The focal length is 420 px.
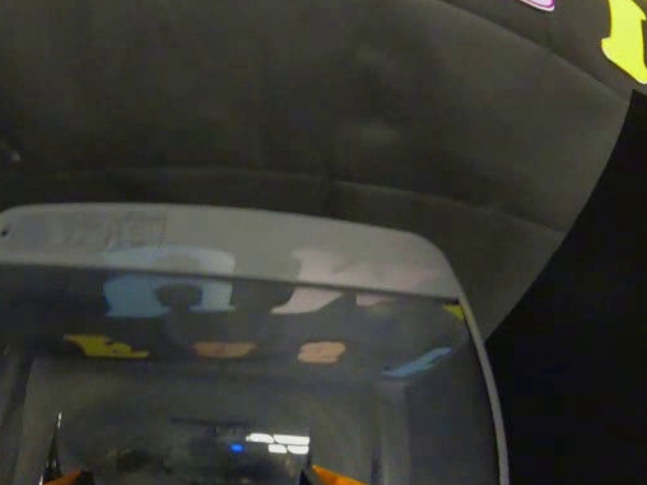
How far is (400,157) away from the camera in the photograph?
23.72 inches

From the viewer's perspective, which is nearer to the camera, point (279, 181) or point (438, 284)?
point (438, 284)

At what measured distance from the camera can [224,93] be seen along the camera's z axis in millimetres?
489

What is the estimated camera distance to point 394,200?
644mm

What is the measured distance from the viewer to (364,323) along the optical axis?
265mm

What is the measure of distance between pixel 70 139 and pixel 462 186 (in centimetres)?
57.9

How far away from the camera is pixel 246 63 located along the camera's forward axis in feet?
1.55

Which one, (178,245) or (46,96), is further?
(46,96)

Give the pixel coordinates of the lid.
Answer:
[187,379]

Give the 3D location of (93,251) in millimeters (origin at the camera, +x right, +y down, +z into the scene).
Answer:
(-136, 2, 224)

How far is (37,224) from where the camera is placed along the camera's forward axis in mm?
231

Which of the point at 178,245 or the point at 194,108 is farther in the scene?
the point at 194,108

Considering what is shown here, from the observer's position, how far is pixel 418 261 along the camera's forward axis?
28.3cm

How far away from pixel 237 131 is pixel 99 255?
349 millimetres

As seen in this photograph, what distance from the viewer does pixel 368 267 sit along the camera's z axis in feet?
0.87

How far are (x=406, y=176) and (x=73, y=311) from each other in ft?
1.69

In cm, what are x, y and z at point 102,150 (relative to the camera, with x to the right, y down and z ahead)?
(-27.6, -15.1, 48.4)

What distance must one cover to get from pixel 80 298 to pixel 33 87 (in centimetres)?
38.1
